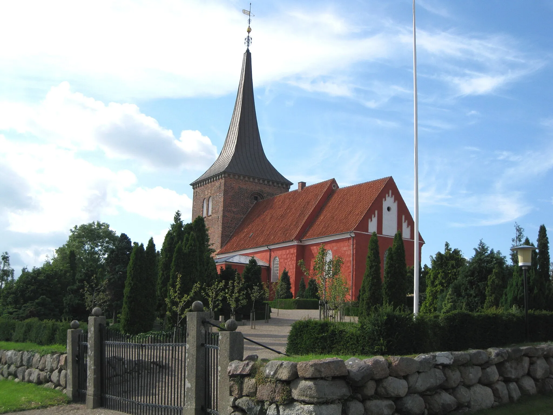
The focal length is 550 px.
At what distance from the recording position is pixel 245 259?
33719 millimetres

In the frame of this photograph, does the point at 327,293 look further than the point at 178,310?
Yes

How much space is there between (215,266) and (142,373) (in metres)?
10.4

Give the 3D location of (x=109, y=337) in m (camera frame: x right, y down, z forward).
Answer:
(-3.11, 2.42, 10.17)

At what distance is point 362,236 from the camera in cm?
2909

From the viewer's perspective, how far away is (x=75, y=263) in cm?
2548

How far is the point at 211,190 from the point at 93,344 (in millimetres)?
31959

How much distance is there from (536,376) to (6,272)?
61.2 m

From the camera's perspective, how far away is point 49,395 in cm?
1088

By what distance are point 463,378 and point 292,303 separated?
19896 millimetres

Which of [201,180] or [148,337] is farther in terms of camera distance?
[201,180]

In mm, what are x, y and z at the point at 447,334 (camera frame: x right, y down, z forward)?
(3186, 2368, 10156)

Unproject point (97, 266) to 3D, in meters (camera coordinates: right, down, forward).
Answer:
(-7.78, 2.57, 23.70)

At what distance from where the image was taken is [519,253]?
40.4ft

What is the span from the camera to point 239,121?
42.2 metres

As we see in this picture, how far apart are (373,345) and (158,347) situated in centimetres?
355

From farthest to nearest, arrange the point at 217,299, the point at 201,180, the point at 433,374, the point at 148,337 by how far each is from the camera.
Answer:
1. the point at 201,180
2. the point at 217,299
3. the point at 148,337
4. the point at 433,374

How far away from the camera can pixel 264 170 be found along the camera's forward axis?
41.8 meters

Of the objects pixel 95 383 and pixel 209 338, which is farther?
pixel 95 383

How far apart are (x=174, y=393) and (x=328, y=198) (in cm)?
2675

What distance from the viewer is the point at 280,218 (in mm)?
36219

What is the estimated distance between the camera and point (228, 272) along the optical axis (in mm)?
21406

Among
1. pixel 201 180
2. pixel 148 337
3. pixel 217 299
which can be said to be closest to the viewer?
pixel 148 337
